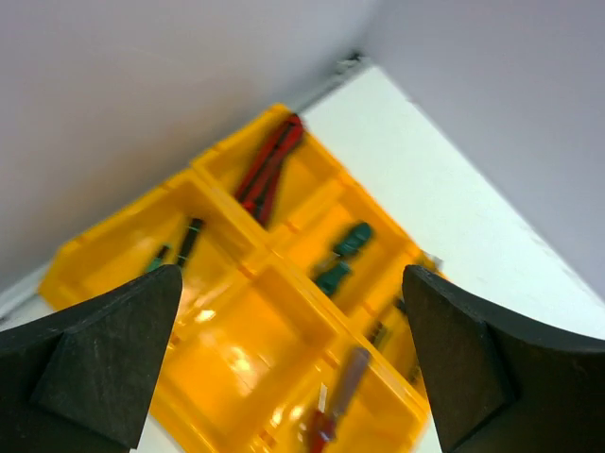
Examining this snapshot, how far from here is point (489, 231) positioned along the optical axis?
0.588 meters

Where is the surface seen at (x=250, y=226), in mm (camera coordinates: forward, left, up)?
(375, 55, 5)

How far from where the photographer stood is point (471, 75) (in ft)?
1.783

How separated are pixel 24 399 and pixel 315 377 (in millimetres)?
305

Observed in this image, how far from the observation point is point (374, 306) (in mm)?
391

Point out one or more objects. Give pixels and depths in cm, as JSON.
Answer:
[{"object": "red-handled knife", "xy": [336, 406], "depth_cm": 35.4}, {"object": "tray", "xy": [227, 340], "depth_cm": 40.3}, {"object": "black-green screwdriver", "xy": [186, 243], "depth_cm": 41.5}]

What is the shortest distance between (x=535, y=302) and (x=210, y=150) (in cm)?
53.2

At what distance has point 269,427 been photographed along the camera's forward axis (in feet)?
1.045

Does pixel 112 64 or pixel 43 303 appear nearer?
pixel 112 64

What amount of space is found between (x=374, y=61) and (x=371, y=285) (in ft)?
1.369

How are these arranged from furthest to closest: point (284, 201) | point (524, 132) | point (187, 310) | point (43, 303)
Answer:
1. point (524, 132)
2. point (284, 201)
3. point (43, 303)
4. point (187, 310)

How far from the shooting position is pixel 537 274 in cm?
59.2

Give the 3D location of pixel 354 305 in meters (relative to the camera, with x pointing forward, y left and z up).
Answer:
(0.401, -0.053, -0.080)

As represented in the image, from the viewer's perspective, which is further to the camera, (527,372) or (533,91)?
(533,91)

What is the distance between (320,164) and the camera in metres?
0.491

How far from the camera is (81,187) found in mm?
341

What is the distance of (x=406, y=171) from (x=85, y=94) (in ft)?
1.460

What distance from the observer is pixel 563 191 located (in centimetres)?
55.8
